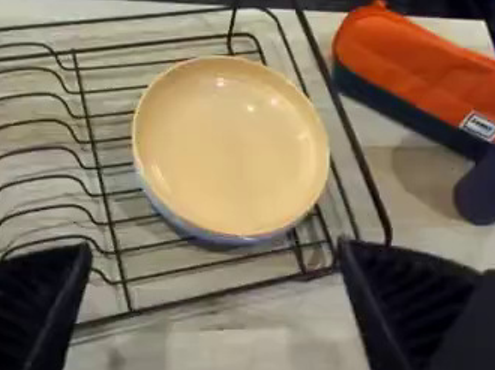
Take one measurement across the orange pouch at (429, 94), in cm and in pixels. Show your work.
Physical span: about 9.9 cm
Opposite edges: (412, 129), (455, 45)
Apparent span = sqrt((455 - 412)^2 + (129 - 45)^2) = 94 px
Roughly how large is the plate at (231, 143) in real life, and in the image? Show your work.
Physical span: about 17.2 cm
Opposite edges: (134, 150), (327, 150)
Apparent span = 327 - 134 = 193 px
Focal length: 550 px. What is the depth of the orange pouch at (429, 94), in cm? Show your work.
Depth = focal length * physical span / apparent span = 550 * 9.9 / 94 = 57.9 cm
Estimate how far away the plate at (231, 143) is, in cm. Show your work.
Depth = focal length * physical span / apparent span = 550 * 17.2 / 193 = 49.0 cm
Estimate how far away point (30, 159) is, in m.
0.51
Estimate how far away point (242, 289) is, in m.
0.46
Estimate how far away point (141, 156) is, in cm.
45.9
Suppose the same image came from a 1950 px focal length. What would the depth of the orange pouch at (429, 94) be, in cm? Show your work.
Depth = focal length * physical span / apparent span = 1950 * 9.9 / 94 = 205.4 cm
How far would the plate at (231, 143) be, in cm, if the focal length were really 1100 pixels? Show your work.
Depth = focal length * physical span / apparent span = 1100 * 17.2 / 193 = 98.0 cm
